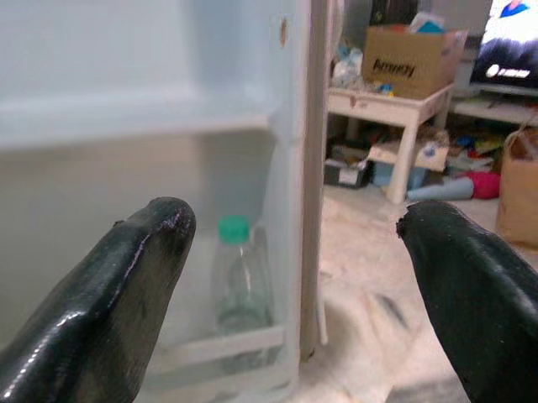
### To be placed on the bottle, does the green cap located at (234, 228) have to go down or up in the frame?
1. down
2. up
1. down

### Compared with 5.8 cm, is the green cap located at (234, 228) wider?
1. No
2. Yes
1. No

